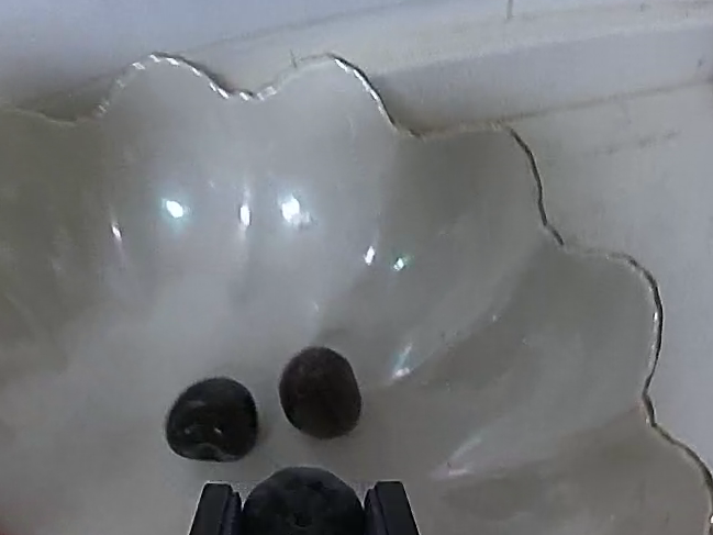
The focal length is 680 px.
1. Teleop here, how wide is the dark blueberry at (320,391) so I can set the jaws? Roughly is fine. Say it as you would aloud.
Twenty-five millimetres
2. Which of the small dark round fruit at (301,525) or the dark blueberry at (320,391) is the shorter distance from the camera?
The small dark round fruit
